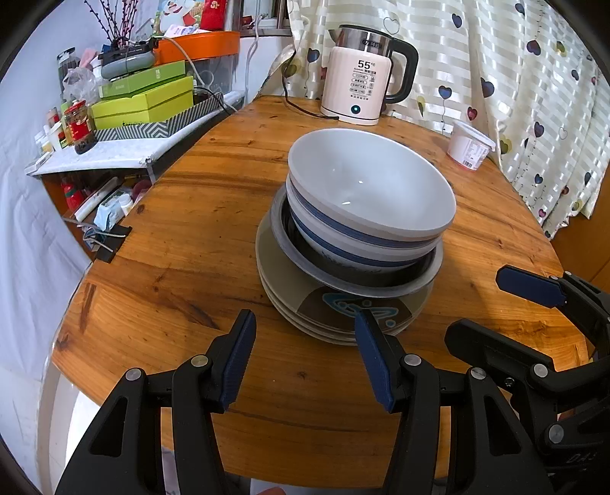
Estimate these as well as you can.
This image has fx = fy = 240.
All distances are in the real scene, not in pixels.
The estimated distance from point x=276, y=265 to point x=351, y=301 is 5.7 centimeters.
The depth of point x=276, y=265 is 16.3 centimeters.
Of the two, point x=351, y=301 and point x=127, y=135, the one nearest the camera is point x=351, y=301.
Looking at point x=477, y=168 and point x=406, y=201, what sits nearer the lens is point x=406, y=201.
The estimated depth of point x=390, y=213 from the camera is 17.3 centimeters.
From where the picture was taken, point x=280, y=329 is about 16.8 centimeters away.
